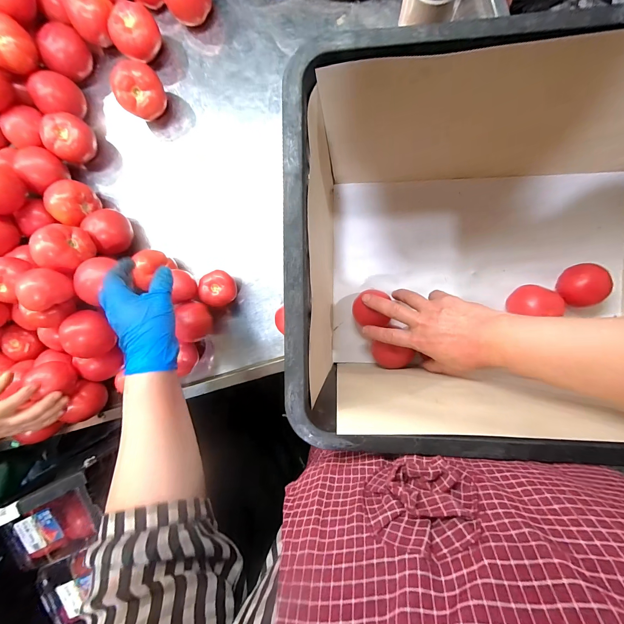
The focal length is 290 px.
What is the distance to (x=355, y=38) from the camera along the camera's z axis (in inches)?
8.88

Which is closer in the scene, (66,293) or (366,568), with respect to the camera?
(366,568)

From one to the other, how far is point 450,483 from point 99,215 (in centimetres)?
61.0

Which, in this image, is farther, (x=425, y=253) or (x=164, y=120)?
(x=164, y=120)

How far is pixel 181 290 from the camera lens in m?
0.462

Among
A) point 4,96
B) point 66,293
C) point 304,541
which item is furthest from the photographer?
point 4,96

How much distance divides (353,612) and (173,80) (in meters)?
0.722

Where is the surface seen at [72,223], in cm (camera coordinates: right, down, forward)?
(-40.1, -14.8, 48.9)

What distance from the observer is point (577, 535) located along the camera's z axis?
14.8 centimetres

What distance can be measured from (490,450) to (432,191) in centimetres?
37.9

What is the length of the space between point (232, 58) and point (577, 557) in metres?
0.719

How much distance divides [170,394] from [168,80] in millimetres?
541

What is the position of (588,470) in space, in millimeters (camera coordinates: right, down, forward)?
(193, 111, 205)

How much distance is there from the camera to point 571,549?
0.469 ft

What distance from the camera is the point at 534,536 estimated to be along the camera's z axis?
149mm

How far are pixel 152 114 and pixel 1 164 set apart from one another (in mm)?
248

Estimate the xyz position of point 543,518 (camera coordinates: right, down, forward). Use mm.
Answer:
(129, 114, 162)

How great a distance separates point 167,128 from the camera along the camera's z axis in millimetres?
530

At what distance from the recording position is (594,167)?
437 mm

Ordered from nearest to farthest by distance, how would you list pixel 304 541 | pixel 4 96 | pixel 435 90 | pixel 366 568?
pixel 366 568 → pixel 304 541 → pixel 435 90 → pixel 4 96

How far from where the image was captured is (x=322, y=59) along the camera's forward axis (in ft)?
0.776

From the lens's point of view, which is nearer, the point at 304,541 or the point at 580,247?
the point at 304,541

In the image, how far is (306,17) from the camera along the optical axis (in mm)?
498
